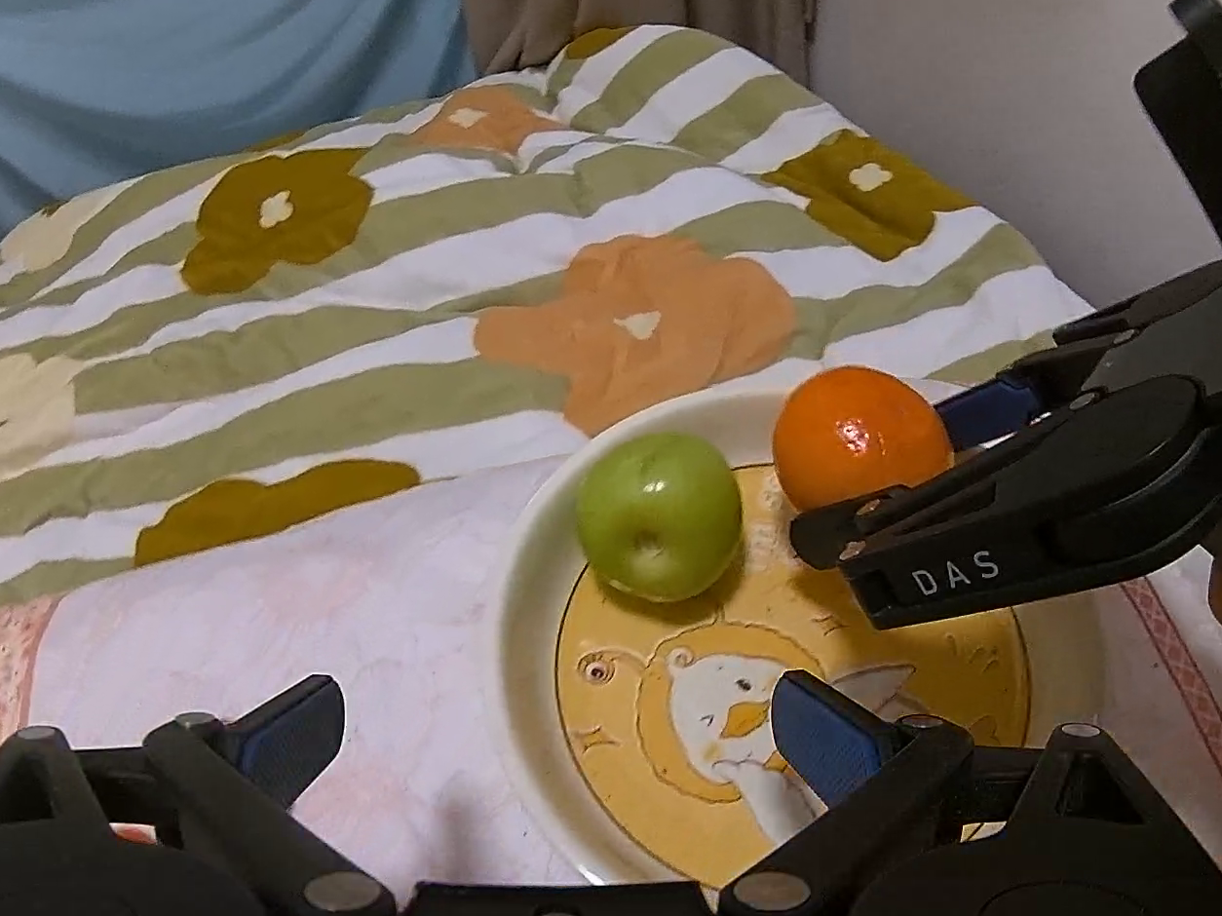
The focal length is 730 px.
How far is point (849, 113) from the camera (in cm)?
110.8
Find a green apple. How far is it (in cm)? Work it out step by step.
Pixel: (658, 512)
Edges: (576, 516), (742, 516)
Apparent size = 742 − 576 = 166 px
Physical size ≈ 5.2 cm
Depth = focal length × physical size / apparent size = 730 × 5.2 / 166 = 22.9 cm
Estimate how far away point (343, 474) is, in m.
0.553
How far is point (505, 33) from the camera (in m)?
1.014
